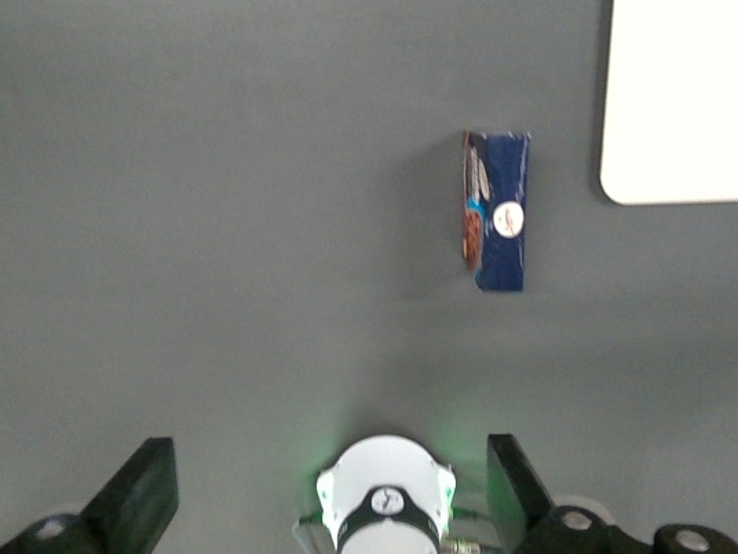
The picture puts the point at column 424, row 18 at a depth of 521 millimetres.
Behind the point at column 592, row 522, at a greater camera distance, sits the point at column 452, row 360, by 540 millimetres.
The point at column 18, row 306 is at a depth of 615 millimetres.
